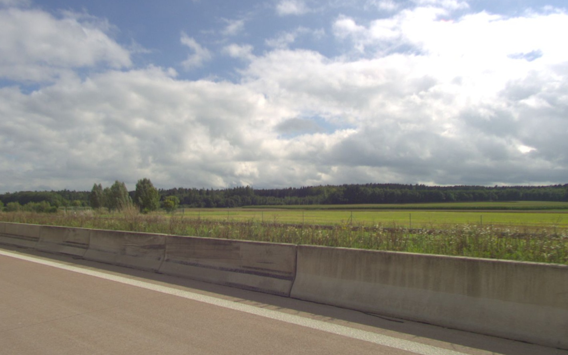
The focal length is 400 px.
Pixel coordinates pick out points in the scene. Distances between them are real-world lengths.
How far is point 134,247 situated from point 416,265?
655cm

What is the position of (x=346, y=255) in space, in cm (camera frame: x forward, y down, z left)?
(587, 110, -90)

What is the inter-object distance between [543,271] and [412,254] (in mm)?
1401

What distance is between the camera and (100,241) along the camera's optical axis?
33.4ft

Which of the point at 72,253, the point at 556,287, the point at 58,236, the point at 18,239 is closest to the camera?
the point at 556,287

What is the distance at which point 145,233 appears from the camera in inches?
370

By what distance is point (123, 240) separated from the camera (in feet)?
31.2

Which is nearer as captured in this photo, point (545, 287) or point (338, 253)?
point (545, 287)

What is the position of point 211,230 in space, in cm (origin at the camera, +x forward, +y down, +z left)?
(869, 115, 162)

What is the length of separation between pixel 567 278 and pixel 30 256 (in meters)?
12.4

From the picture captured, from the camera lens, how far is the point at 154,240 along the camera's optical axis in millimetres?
8719

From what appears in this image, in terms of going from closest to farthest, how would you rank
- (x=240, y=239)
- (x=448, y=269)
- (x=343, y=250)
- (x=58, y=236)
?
(x=448, y=269)
(x=343, y=250)
(x=240, y=239)
(x=58, y=236)

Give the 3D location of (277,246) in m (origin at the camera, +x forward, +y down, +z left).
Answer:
(6.65, 1.12, 0.11)

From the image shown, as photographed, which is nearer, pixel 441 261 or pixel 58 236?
pixel 441 261

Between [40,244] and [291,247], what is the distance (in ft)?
33.2

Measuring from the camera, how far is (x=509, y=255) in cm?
492

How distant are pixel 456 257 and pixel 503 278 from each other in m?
0.51

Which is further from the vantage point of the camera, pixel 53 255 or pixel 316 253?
pixel 53 255

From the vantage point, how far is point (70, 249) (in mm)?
11055

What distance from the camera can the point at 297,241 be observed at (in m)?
6.89

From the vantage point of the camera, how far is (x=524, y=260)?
4.65 meters

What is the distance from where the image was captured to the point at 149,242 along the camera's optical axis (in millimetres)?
8846

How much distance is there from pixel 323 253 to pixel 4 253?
11.0m
